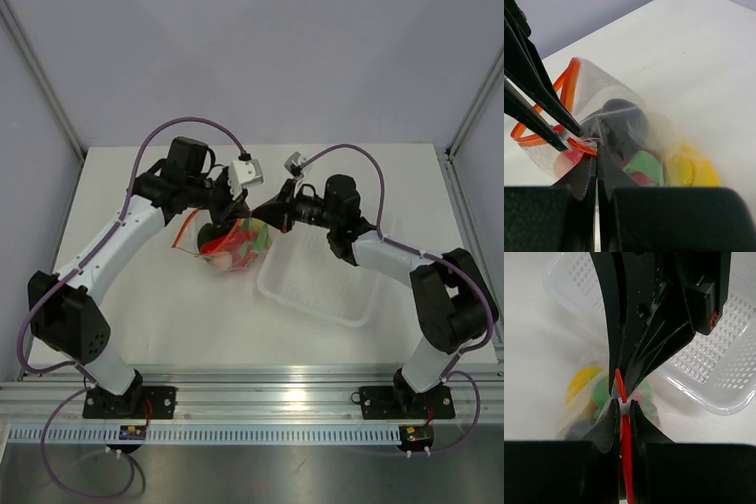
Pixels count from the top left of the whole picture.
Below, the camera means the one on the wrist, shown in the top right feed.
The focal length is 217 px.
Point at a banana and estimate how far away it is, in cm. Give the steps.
Pixel: (690, 169)
Edge pixels: (666, 164), (711, 164)
Apparent size = 711 - 666 = 45 px
Real size: about 6.4 cm
Depth = focal length * real size / apparent size = 217 * 6.4 / 45 = 30.9 cm
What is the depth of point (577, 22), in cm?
66.4
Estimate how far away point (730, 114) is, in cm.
35.4
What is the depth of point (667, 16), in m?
0.571
